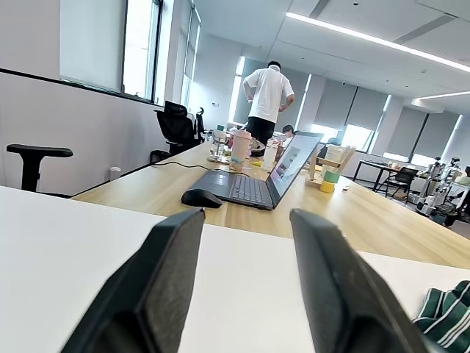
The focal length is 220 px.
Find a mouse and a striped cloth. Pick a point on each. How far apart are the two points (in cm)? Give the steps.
Mouse: pixel (198, 198), depth ≈ 48.5 cm
Striped cloth: pixel (443, 319), depth ≈ 25.0 cm
Difference across the image ≈ 35.0 cm
Depth difference = 48.5 - 25.0 = 23.5 cm
Total distance = √(difference across the image² + depth difference²) = √(35.0² + 23.5²) = 42.2 cm
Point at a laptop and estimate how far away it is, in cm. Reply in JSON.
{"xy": [258, 196], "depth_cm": 61.2}
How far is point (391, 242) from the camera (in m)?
0.524
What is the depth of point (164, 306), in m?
0.061
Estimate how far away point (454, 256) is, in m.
0.531
